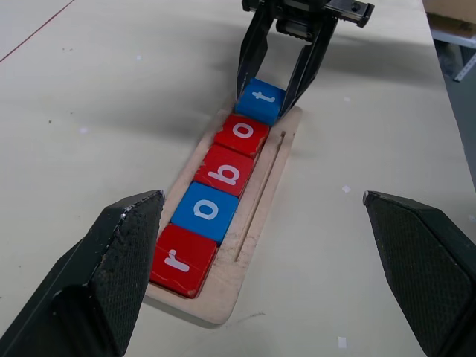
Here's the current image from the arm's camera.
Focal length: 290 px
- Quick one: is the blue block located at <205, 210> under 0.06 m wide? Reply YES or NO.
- YES
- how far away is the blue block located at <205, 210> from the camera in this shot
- around 0.164 m
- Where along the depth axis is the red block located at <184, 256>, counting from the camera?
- around 0.148 m
